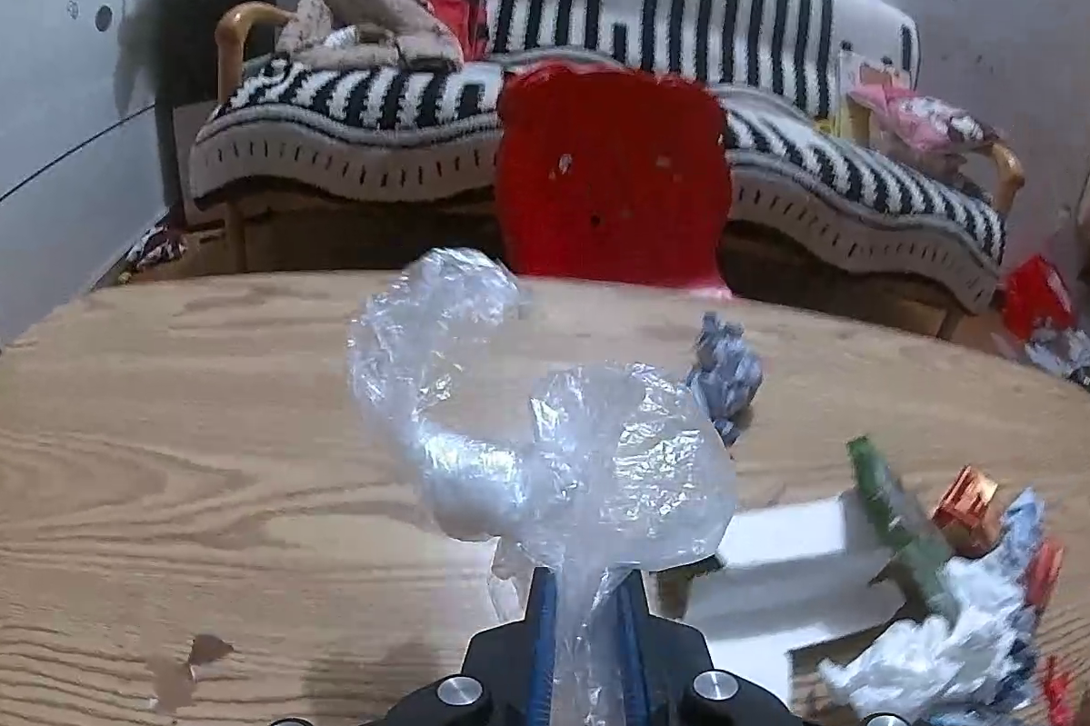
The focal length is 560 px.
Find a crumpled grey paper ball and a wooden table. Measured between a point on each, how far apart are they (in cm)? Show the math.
Crumpled grey paper ball: at (724, 377), depth ≈ 30.1 cm
Wooden table: at (122, 490), depth ≈ 20.7 cm
Difference in the image plane ≈ 31.1 cm
Depth difference = 30.1 - 20.7 = 9.4 cm
Straight-line distance = √(difference in the image plane² + depth difference²) = √(31.1² + 9.4²) = 32.5 cm
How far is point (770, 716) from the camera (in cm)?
6.8
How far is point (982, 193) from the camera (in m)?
0.977
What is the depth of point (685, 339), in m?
0.364
